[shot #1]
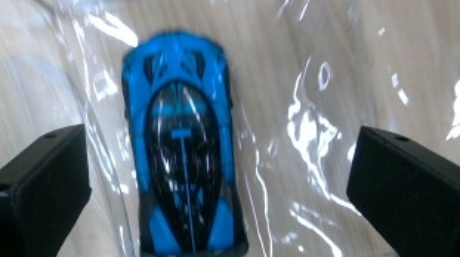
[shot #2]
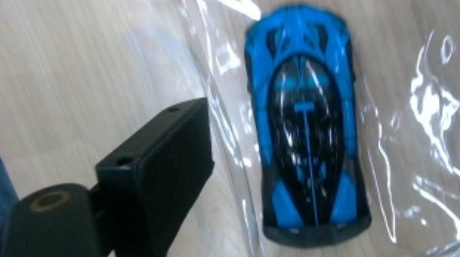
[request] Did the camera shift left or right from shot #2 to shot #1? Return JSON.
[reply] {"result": "right"}
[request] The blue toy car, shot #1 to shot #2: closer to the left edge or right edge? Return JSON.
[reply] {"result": "right edge"}
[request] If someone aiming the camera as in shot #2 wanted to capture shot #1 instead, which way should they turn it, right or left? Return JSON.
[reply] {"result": "right"}
